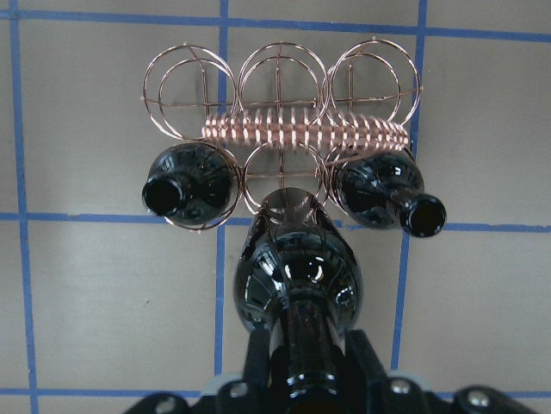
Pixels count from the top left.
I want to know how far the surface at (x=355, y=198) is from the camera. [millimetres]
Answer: 339mm.
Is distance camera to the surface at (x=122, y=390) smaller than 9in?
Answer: No.
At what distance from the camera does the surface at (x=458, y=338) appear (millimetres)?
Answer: 532mm.
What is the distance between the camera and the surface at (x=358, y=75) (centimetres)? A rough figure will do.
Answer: 47cm.
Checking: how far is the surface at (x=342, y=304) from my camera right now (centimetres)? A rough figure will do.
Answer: 20cm.
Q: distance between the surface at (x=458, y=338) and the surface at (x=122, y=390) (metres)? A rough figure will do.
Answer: 0.45m.
